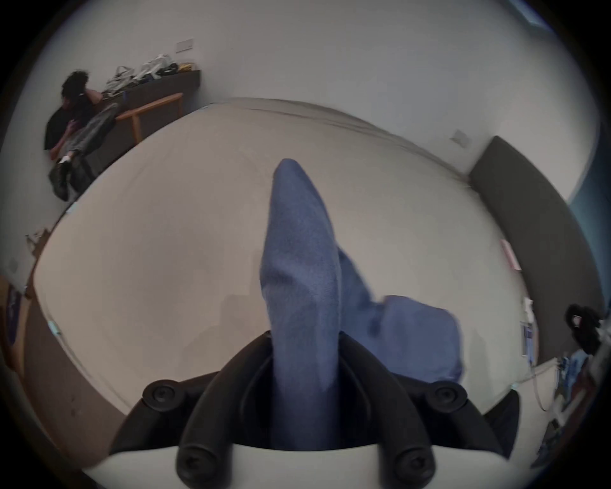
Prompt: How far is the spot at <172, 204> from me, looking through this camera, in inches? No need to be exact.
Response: About 12 inches

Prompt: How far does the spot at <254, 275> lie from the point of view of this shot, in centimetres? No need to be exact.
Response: About 27 centimetres

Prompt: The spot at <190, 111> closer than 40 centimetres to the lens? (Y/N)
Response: N

